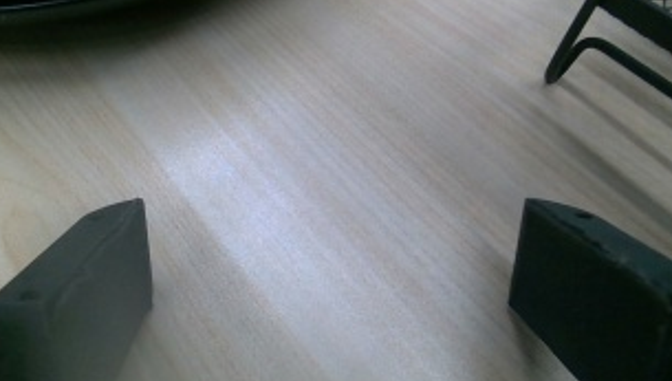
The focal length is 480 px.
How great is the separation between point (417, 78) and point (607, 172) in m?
0.052

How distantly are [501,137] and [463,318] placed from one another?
0.049 metres

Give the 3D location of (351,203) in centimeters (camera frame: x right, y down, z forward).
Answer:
(0.3, 0.3, 11.3)

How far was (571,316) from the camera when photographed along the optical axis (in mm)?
78

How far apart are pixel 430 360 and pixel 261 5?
0.111 meters

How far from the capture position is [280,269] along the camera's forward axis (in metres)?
0.104

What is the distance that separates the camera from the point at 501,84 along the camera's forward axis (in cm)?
13.6

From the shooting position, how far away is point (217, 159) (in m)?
0.117

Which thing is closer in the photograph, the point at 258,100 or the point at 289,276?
the point at 289,276

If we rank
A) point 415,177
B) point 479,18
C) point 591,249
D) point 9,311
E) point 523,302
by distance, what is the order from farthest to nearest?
point 479,18
point 415,177
point 523,302
point 591,249
point 9,311

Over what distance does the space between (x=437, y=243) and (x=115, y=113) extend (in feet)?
0.288

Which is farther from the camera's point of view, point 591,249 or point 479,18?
point 479,18

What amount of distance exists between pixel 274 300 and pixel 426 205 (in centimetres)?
4.2

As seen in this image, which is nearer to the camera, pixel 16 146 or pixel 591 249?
pixel 591 249

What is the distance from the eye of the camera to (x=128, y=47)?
0.134 metres

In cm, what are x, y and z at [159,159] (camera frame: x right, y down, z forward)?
(-4.4, -0.8, 11.6)

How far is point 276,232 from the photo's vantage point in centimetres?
10.8

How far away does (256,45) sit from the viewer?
0.451ft

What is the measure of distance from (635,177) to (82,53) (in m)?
0.150

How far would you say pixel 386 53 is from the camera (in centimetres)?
13.9

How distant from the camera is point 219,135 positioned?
0.396 feet

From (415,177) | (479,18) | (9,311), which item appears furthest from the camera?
(479,18)

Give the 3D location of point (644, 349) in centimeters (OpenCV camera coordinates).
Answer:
(4.0, 2.1, 6.6)
